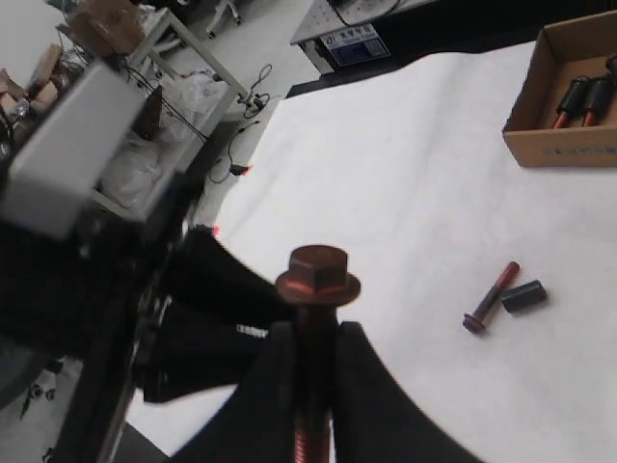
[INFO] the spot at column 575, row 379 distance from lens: 358 millimetres
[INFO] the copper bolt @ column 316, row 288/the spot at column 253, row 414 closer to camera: the spot at column 253, row 414
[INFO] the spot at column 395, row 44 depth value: 801 millimetres
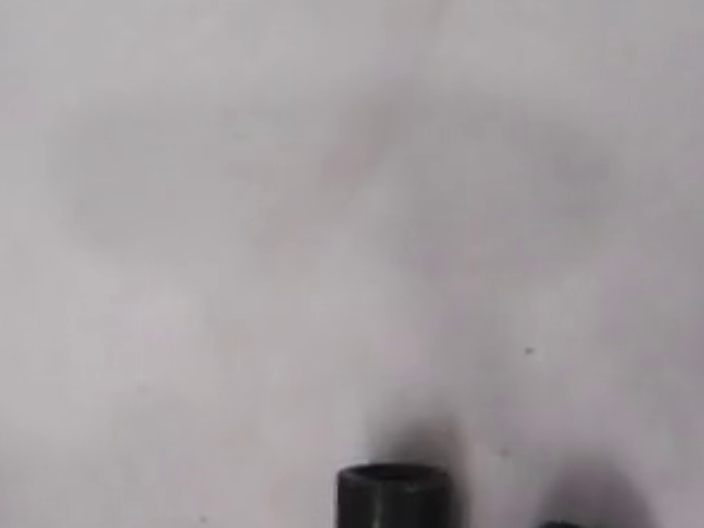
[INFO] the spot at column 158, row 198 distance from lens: 201 millimetres
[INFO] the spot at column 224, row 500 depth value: 197 millimetres
